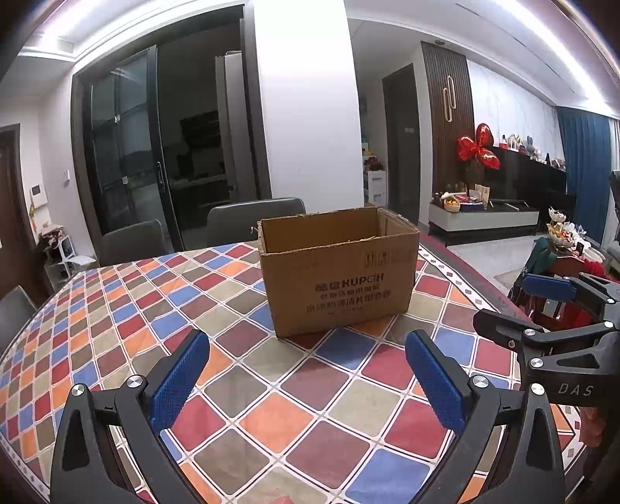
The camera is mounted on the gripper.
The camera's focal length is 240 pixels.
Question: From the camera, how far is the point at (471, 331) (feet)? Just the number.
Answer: 1.0

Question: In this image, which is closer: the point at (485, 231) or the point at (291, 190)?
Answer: point at (291, 190)

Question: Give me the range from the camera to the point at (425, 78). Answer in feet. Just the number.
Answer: 5.7

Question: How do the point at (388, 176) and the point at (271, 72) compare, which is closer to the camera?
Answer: point at (271, 72)

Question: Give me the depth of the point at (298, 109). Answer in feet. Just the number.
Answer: 4.0

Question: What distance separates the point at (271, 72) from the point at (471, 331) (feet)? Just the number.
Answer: 5.0

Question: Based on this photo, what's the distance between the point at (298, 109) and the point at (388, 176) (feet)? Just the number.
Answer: 8.3

